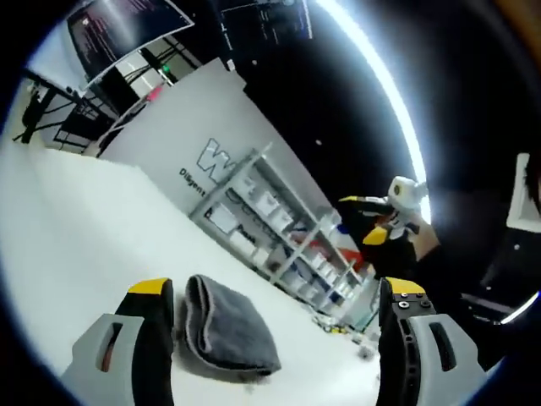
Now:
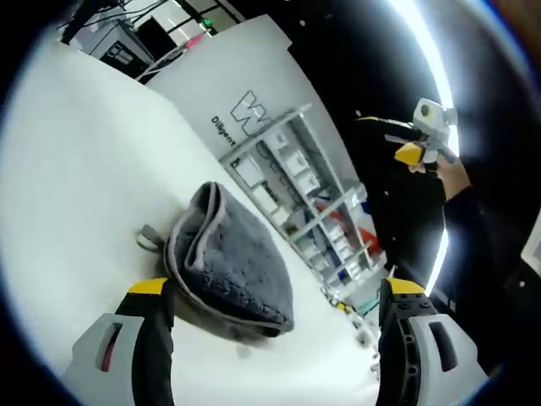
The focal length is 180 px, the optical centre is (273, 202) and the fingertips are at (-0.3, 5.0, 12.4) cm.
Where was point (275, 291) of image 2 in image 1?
[260, 347]
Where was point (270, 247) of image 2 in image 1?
[251, 316]
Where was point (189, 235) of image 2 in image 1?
[194, 327]
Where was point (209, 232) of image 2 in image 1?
[207, 325]
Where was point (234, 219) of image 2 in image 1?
[221, 309]
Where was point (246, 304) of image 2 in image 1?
[242, 361]
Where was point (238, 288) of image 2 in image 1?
[235, 353]
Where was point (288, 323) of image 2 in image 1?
[275, 366]
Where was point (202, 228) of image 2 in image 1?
[202, 323]
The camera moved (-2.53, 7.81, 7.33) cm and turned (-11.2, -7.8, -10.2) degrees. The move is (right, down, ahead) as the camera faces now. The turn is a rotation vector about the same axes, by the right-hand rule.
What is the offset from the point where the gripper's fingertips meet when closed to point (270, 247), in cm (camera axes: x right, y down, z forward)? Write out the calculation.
Same point in image 1: (251, 316)
Lens distortion: too large to triangulate
Depth by eye: about 23.1 cm
Right of the camera = (x - centre x) * depth / focal length = (270 - 273) * 23.1 / 180 = -0.4 cm
Down from the camera = (y - centre y) * depth / focal length = (247 - 202) * 23.1 / 180 = 5.8 cm
Offset = (right, down, depth) - fingertips = (-0.4, 5.8, 23.1) - (-0.3, 5.0, 12.4) = (-0.1, 0.8, 10.7) cm
Between the fingers? no
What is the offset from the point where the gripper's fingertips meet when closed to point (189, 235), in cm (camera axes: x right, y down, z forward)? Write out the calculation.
Same point in image 1: (194, 327)
Lens distortion: too large to triangulate
Depth by eye: about 13.9 cm
Right of the camera: about -7.1 cm
Down from the camera: about 2.8 cm
Offset = (right, down, depth) - fingertips = (-7.1, 2.8, 13.9) - (-0.3, 5.0, 12.4) = (-6.8, -2.2, 1.5) cm
Between the fingers? no
